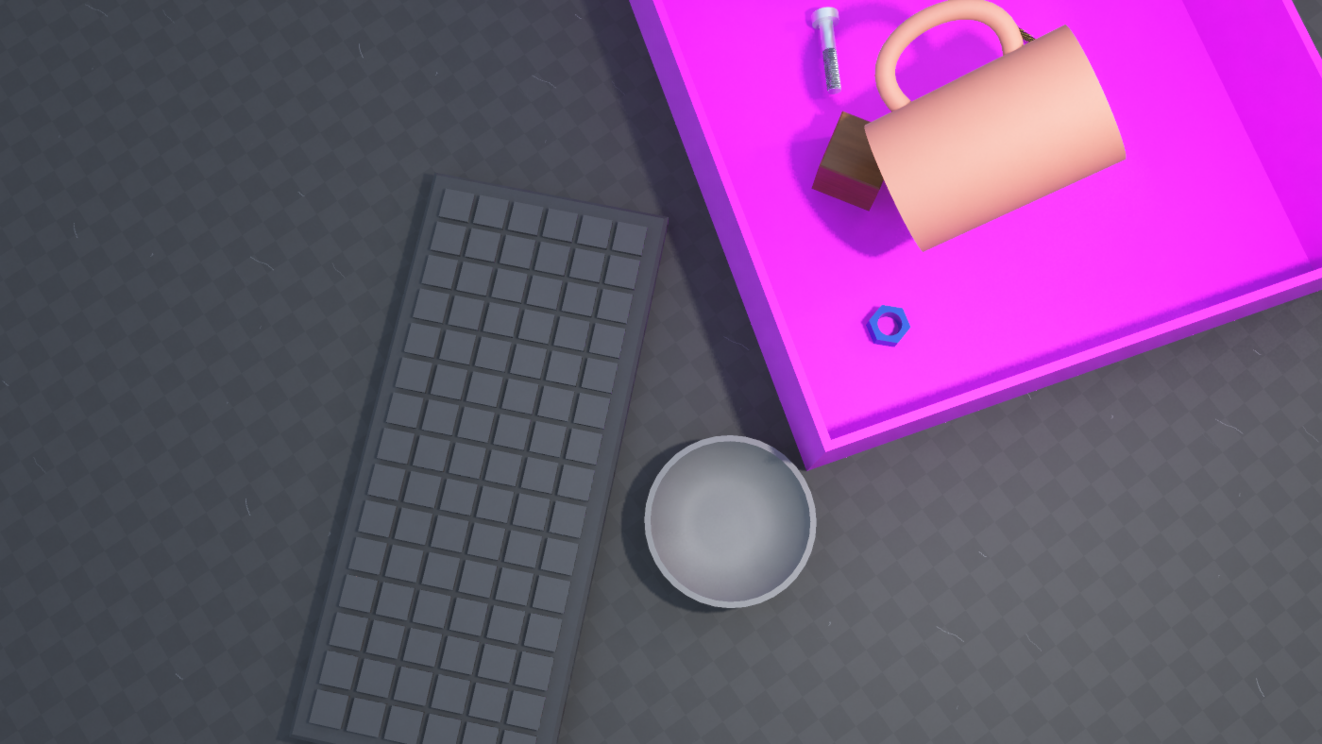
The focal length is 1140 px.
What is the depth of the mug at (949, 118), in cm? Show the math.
Real size ≈ 10.0 cm
Edge pixels: (873, 153), (1085, 56)
Apparent size = √((1085 - 873)² + (153 - 56)²) = 233 px
Distance from the camera = focal length × real size / apparent size = 1140 × 10.0 / 233 = 48.9 cm
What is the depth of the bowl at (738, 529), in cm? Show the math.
Real size ≈ 8.5 cm
Edge pixels: (669, 460), (790, 582)
Apparent size = √((790 - 669)² + (582 - 460)²) = 172 px
Distance from the camera = focal length × real size / apparent size = 1140 × 8.5 / 172 = 56.3 cm
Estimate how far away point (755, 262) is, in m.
0.542
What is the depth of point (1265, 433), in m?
0.598
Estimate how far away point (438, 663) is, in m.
0.565
